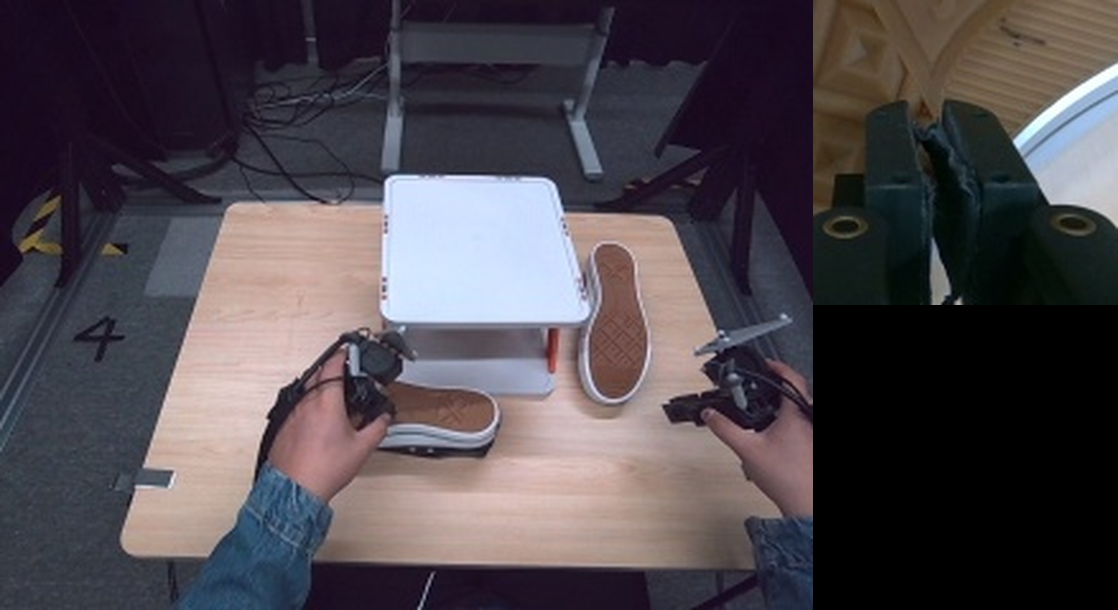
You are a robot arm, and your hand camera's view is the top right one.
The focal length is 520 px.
**Question:** Say the depth of point (1100, 227). Report lengths in inches. Reply in plain English.
**Answer:** Approximately 3 in.

**Question:** Depth reading at point (871, 58), in inches? Reply in plain English.
**Answer:** That's 5 in.

**Question:** Let me know whether point (1011, 256) is farther from the camera than 5 in. True or false?
**Answer:** False.

